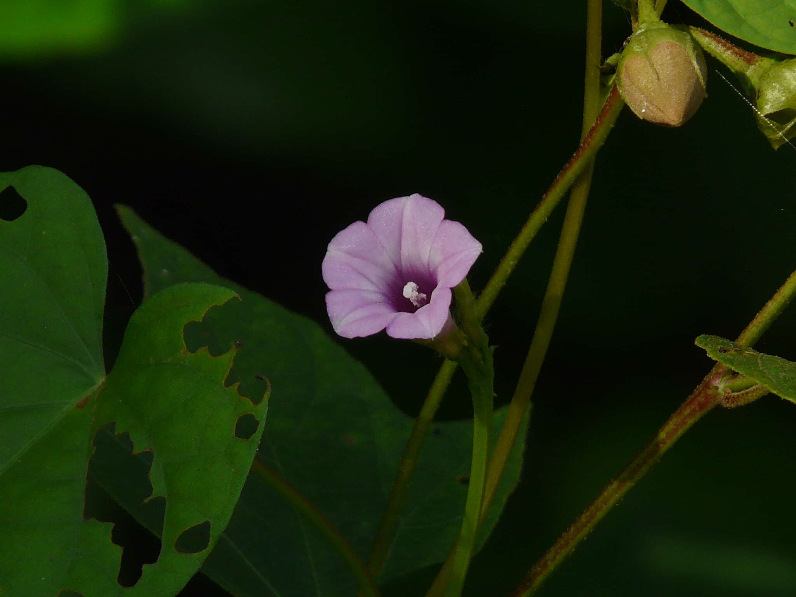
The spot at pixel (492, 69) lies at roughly 179 mm from the camera.
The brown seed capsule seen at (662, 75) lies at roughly 123 mm from the camera.
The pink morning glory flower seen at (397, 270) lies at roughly 131 mm from the camera.
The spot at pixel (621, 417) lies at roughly 177 mm from the camera.
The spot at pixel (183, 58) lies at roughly 174 mm from the camera.
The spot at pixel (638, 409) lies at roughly 178 mm from the camera.
